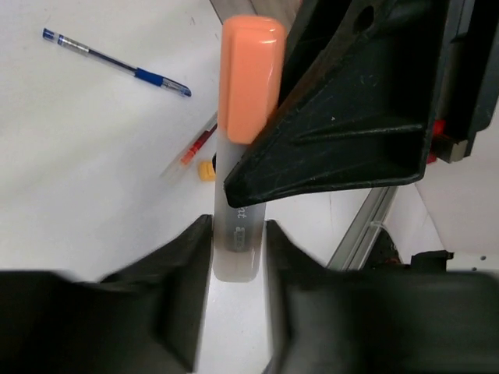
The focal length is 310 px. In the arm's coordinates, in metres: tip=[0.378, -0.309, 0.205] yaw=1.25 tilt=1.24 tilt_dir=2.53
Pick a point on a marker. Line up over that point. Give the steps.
Marker: at (238, 242)
Spot straight below the gripper: (237, 224)
Offset right in the image ≈ -0.002 m
Offset up in the image ≈ -0.009 m
Image right, in the arm's axes = (cos(yaw), sin(yaw)) = (cos(1.25), sin(1.25)) = (0.315, 0.949)
Image up, in the arm's axes = (-sin(yaw), cos(yaw)) = (-0.949, 0.315)
Move = offset right × image right + offset up × image up = -0.002 × (0.315, 0.949) + (-0.009) × (-0.949, 0.315) = (0.008, -0.005) m
New position = tip + move = (0.378, -0.309) + (0.008, -0.005) = (0.386, -0.314) m
Length of the move = √(0.008² + (-0.005)²) = 0.009 m
Lined up already (within 0.02 m)? 0.009 < 0.02, so yes
